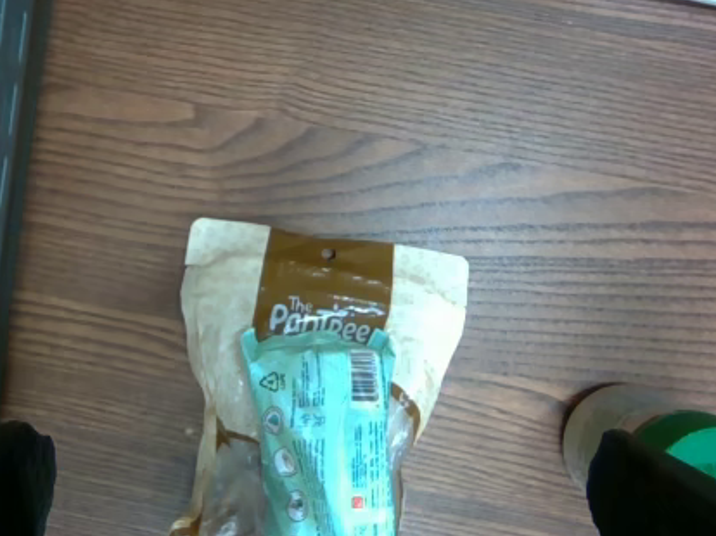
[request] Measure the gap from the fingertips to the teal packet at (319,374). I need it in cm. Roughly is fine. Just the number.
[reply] 17
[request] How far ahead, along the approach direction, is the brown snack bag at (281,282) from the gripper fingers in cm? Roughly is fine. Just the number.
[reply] 19
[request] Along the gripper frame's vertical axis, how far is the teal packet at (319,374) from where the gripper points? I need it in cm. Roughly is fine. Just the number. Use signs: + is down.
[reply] 9
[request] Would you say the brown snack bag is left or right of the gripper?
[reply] left
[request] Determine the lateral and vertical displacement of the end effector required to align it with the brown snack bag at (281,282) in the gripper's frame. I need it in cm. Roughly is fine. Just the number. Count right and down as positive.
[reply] -2, 7
